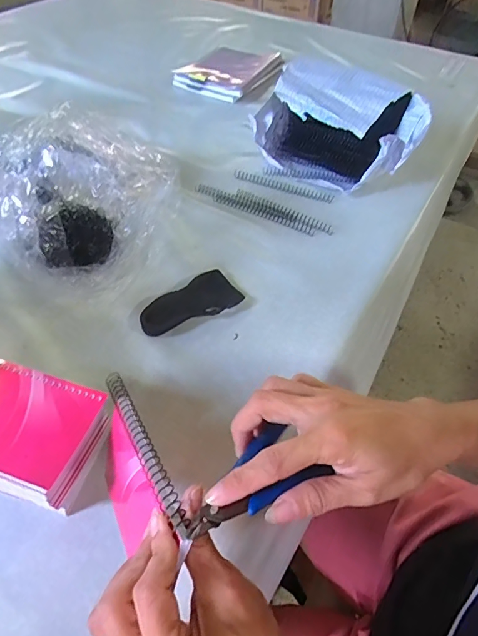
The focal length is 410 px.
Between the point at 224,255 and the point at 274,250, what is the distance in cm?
6.8

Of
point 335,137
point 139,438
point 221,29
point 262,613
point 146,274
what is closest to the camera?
point 262,613

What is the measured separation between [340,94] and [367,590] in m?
0.620

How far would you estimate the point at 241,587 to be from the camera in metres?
0.227

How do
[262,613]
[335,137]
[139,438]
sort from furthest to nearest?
[335,137] > [139,438] > [262,613]

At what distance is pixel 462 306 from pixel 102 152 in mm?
1399

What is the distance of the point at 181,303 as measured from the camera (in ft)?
1.540

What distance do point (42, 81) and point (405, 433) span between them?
970 millimetres

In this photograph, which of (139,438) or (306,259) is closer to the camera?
(139,438)

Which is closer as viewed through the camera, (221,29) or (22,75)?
(22,75)

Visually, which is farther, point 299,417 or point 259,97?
point 259,97

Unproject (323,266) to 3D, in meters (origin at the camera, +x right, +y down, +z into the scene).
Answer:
(0.109, -0.067, 0.535)

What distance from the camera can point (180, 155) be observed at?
2.292ft

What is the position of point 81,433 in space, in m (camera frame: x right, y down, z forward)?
(-0.121, 0.089, 0.317)

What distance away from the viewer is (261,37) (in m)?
1.083

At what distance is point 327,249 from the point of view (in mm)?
551

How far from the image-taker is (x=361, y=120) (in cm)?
55.0

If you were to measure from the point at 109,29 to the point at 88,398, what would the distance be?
3.687 feet

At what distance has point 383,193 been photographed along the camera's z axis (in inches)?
23.88

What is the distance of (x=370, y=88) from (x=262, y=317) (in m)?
0.357

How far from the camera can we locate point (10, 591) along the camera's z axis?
0.315m

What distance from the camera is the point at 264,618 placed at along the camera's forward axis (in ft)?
0.744

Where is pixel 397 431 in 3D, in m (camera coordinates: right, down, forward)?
(0.097, 0.069, 0.250)
